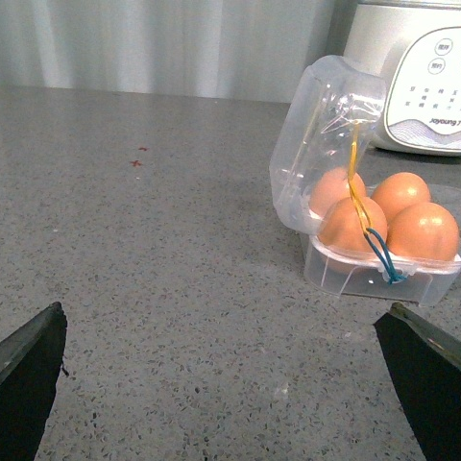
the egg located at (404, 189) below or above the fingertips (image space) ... above
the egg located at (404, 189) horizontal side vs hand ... right
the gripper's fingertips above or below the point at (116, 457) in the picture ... above
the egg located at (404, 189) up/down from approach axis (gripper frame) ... down: 4 centimetres
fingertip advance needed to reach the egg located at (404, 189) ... 18 centimetres
